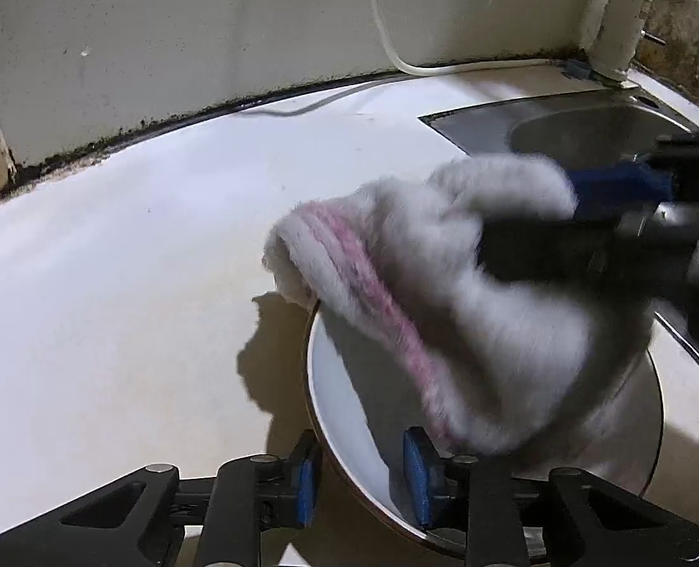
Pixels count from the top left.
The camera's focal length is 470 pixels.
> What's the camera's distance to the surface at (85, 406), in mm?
178 mm
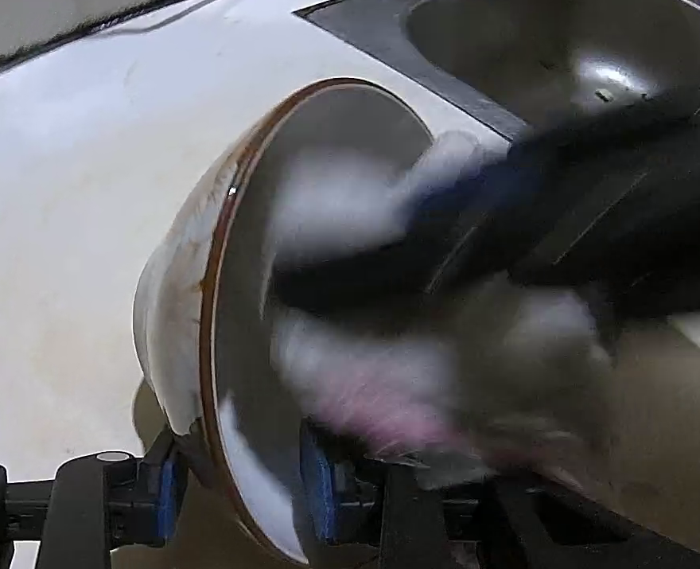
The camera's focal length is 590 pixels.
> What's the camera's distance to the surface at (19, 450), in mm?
177 mm
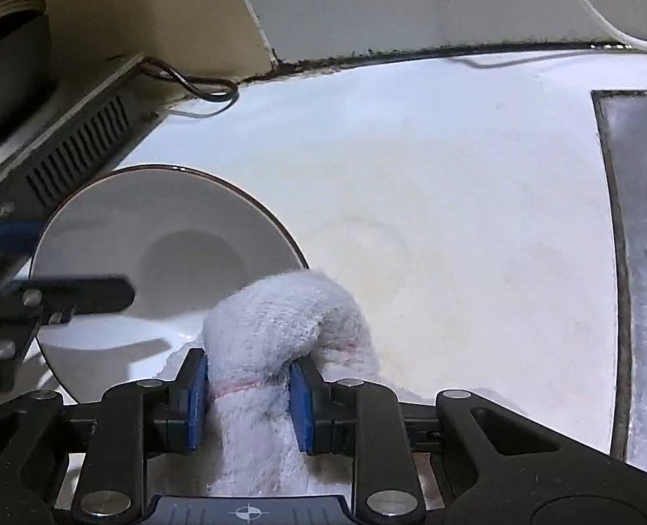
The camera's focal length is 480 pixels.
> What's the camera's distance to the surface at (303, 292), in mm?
135 mm
